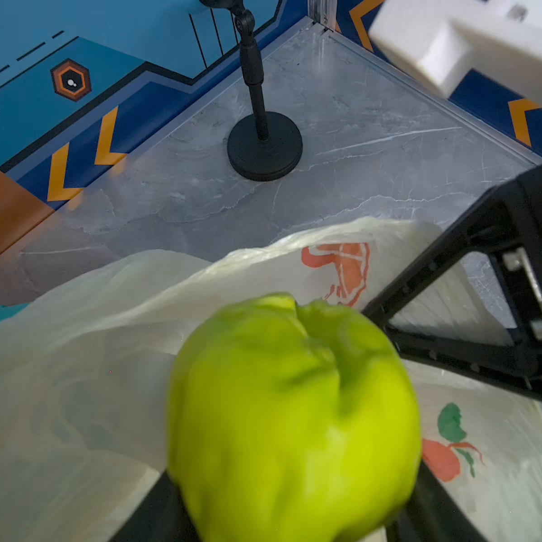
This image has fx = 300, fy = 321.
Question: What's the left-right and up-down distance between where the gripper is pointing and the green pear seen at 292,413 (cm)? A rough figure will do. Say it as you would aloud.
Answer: Zero centimetres left / four centimetres up.

